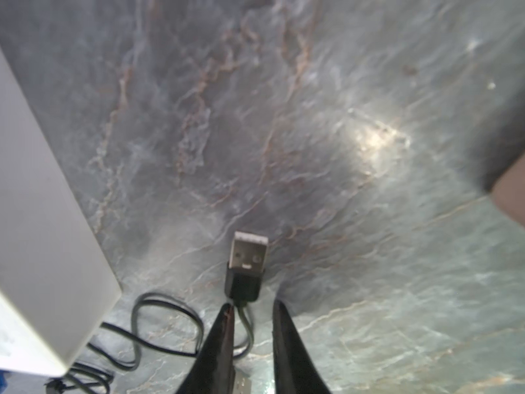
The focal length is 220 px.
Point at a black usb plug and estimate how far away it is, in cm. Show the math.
Location: (246, 266)
Edge pixels: (228, 266), (263, 273)
Size in the image = sqrt((263 - 228)**2 + (273 - 266)**2) = 36 px
True size ~ 1.4 cm
Depth = focal length * true size / size in the image = 220 * 1.4 / 36 = 8.6 cm
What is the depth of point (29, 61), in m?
0.06
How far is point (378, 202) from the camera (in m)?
0.07
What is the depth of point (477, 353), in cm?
9.1
